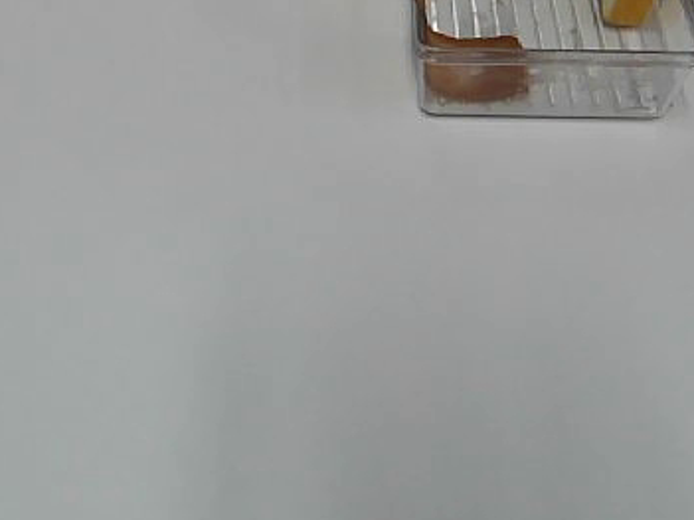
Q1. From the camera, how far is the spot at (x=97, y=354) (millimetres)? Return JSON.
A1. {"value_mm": 397}

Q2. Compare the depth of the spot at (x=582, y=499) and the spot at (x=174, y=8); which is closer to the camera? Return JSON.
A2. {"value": "spot at (x=582, y=499)"}

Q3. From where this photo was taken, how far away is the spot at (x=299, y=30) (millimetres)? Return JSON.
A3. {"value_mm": 507}

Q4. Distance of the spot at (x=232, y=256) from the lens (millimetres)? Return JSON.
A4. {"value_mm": 426}

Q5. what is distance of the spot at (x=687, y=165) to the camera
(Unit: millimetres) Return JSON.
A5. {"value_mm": 466}

